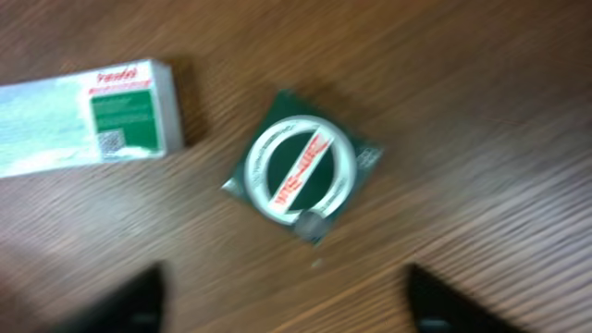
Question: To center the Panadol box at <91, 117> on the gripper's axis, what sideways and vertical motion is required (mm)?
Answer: 110 left; 28 up

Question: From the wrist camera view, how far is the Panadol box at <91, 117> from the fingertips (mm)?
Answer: 142

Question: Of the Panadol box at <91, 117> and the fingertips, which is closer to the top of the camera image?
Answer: the Panadol box at <91, 117>

